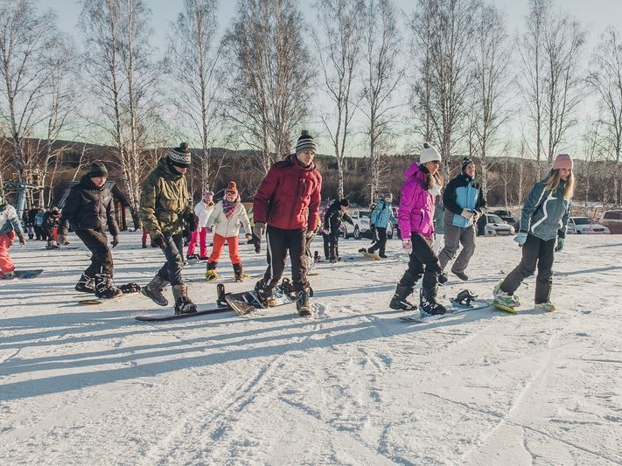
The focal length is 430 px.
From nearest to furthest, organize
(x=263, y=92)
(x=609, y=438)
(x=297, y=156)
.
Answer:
(x=609, y=438) < (x=297, y=156) < (x=263, y=92)

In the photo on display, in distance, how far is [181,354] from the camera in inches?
141

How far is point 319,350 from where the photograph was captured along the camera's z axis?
12.1 feet

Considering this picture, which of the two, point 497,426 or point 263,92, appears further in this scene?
point 263,92

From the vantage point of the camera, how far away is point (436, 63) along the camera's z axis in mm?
21162

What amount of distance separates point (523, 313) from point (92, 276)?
18.0 ft

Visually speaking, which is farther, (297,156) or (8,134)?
(8,134)

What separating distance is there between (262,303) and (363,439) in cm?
292

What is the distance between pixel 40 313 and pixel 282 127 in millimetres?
17499

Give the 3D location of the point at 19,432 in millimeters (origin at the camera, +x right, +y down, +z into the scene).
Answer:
(-1571, 1076, 2333)

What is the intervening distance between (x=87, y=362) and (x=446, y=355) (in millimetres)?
2859

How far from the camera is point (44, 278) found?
776cm

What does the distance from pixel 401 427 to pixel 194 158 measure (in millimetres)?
34307

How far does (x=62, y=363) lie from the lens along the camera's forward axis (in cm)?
338

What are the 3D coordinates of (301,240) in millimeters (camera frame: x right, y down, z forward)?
(-107, 88, 4786)

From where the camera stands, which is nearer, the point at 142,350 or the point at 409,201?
the point at 142,350

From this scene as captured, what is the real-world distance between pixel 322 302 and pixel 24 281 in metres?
5.37

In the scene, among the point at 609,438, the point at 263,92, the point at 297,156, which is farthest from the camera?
the point at 263,92

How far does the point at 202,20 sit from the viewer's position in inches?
851

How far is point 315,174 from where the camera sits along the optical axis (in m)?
4.77

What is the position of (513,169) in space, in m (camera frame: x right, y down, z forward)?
(26.35, -8.29, 55.57)

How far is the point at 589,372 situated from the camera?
10.0 feet

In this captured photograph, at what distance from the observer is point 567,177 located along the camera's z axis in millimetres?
4841
